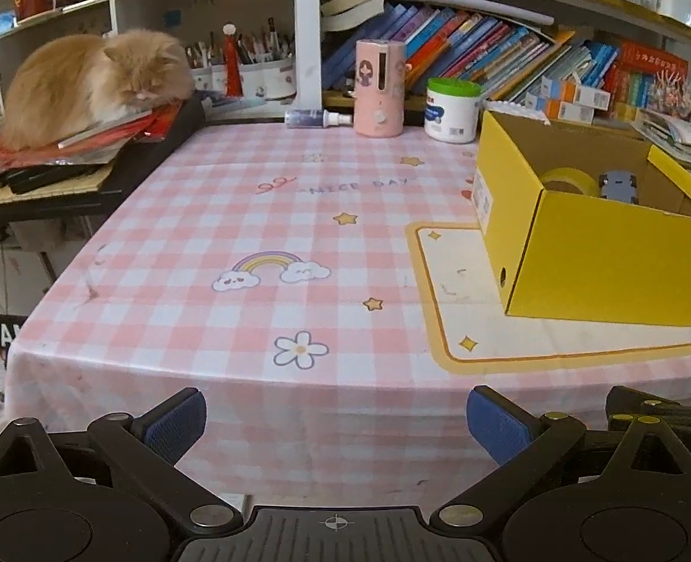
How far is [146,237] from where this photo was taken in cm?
43.9

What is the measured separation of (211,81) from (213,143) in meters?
0.31

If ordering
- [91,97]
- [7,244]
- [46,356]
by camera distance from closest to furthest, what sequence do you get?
1. [46,356]
2. [91,97]
3. [7,244]

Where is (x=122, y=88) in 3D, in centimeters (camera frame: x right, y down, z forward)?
(-36.2, -31.5, 57.4)

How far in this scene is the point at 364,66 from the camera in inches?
24.95

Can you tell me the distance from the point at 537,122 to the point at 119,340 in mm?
488

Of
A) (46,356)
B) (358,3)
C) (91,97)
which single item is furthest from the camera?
(358,3)

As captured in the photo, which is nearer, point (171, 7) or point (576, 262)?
point (576, 262)

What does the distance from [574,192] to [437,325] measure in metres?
0.20

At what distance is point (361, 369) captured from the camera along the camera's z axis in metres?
0.30

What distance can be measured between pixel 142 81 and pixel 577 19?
921 mm

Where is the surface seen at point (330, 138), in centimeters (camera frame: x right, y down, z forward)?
(-2.5, -24.0, 68.8)

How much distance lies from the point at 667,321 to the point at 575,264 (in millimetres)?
143

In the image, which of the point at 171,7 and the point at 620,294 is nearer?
the point at 620,294

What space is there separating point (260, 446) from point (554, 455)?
0.29m

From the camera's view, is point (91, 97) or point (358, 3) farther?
point (358, 3)

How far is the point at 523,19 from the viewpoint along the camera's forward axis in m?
0.69

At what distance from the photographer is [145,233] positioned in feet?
1.46

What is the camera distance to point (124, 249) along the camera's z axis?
42.2 centimetres

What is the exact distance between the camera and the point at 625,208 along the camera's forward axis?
10.52 inches

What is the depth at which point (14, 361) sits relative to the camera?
0.982ft

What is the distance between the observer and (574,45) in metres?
0.71

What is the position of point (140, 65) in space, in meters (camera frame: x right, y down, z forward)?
(-0.323, -0.344, 0.556)
